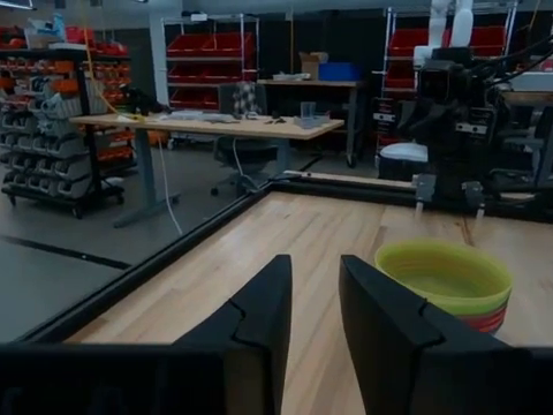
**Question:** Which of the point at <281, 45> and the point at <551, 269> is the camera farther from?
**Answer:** The farther one is the point at <281, 45>.

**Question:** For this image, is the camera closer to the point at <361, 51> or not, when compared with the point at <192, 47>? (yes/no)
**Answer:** Yes.

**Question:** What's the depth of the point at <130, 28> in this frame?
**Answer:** Roughly 18.1 ft from the viewpoint.

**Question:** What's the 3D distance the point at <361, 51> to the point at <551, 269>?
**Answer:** About 15.2 ft.

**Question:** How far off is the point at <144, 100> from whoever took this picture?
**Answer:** Looks like 10.7 ft.

